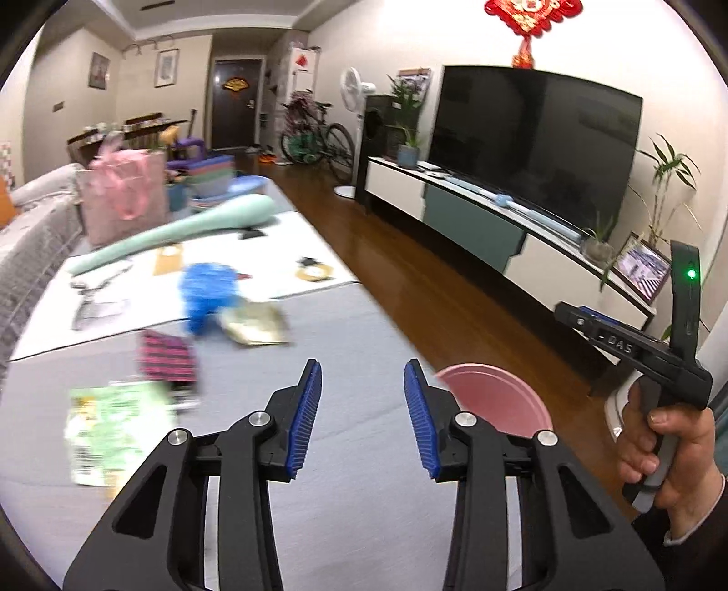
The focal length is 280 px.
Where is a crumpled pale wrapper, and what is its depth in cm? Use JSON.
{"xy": [255, 325], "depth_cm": 28.6}
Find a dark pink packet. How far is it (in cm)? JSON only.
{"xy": [166, 355], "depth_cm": 21.4}
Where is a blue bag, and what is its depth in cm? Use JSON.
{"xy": [207, 293], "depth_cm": 26.4}
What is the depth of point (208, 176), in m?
0.543
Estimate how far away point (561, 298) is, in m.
0.835
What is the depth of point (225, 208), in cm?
49.2
